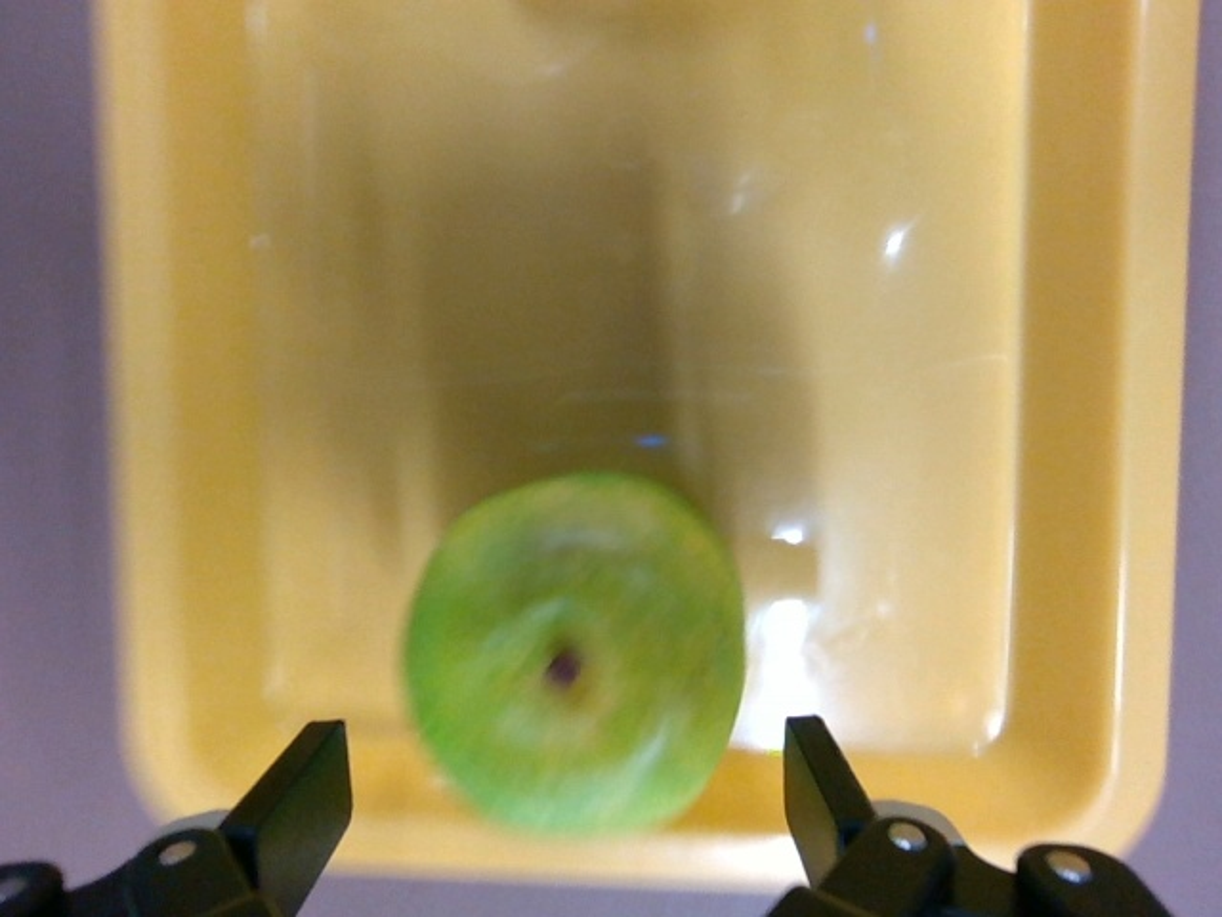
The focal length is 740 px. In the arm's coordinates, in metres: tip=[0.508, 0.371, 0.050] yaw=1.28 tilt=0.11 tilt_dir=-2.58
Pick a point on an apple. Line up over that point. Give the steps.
Apple: pixel (571, 654)
Spot straight below the gripper: (566, 730)
Error right in the image ≈ 0.005 m
Error up in the image ≈ 0.023 m
Image right, in the arm's axes = (cos(yaw), sin(yaw)) = (cos(1.28), sin(1.28)) = (0.287, 0.958)
Image up, in the arm's axes = (-sin(yaw), cos(yaw)) = (-0.958, 0.287)
Move = error right * image right + error up * image up = 0.005 * (0.287, 0.958) + 0.023 * (-0.958, 0.287) = (-0.021, 0.011) m
Goal = tip + move = (0.508, 0.371) + (-0.021, 0.011) = (0.487, 0.382) m
Distance to move = sqrt((-0.021)^2 + 0.011^2) = 0.024 m
Lined up before moving (within 0.02 m)? 0.024 >= 0.02, so no
